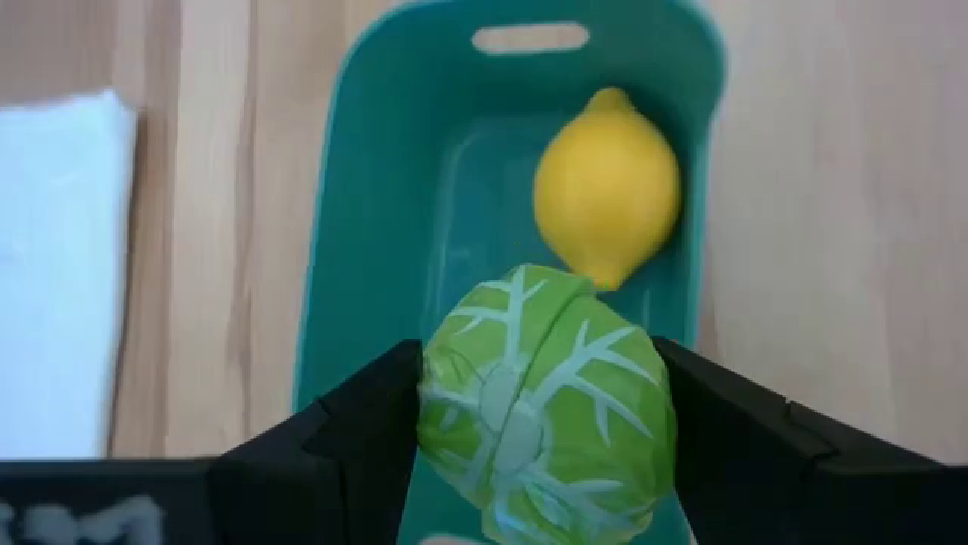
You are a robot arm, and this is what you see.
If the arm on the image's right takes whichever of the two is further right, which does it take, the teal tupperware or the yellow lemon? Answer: the yellow lemon
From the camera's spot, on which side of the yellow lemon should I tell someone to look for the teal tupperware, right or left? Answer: left
